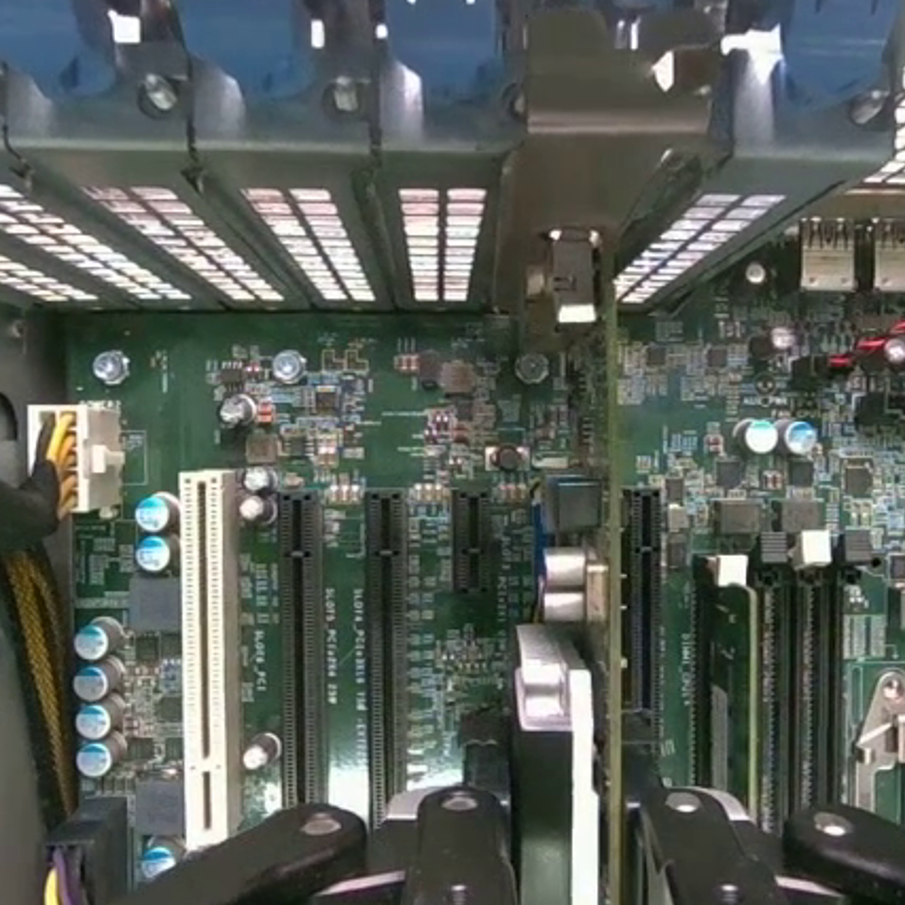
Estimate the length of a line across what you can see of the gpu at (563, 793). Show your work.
Real span ≈ 1.1 cm
Edges: (516, 793), (596, 793)
Apparent span = 596 - 516 = 80 px
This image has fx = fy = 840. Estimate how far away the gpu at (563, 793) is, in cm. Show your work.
Distance = focal length × real span / apparent span = 840 × 1.1 / 80 = 11.6 cm
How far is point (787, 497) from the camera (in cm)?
20.9
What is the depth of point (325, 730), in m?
0.20
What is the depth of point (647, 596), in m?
0.20
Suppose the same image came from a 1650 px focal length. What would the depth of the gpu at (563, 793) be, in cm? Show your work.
Distance = focal length × real span / apparent span = 1650 × 1.1 / 80 = 22.7 cm
